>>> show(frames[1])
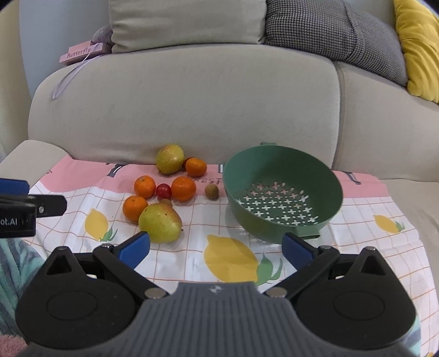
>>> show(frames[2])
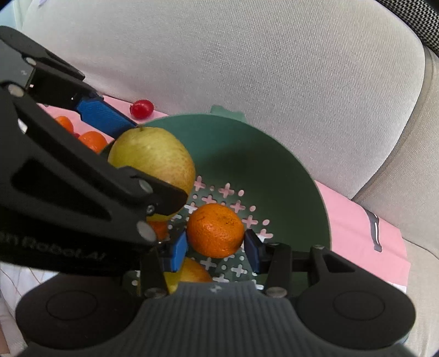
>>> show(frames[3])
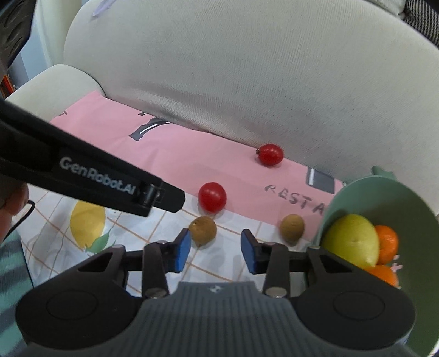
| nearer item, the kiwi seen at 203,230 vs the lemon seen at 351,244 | The lemon. |
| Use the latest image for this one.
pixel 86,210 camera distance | 19.0cm. |
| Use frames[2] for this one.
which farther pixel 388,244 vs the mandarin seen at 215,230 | Pixel 388,244. |
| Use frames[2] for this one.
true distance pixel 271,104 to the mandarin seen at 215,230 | 16.9cm. |
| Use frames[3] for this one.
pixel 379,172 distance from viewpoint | 15.3cm. |
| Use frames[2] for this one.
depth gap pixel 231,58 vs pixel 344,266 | 13.7cm. |
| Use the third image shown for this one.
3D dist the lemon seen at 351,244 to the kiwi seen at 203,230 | 12.8cm. |
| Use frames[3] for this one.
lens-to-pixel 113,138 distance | 25.5cm. |
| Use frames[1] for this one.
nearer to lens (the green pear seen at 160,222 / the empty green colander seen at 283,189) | The green pear. |
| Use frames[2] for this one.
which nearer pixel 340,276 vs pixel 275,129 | Pixel 340,276. |
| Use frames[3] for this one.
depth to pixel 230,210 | 21.1cm. |
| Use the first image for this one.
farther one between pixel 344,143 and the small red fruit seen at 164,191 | Pixel 344,143. |
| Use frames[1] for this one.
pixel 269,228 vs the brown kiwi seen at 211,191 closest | Pixel 269,228. |
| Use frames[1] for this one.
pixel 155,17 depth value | 34.0cm. |
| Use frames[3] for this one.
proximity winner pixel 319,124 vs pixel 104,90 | Pixel 319,124. |
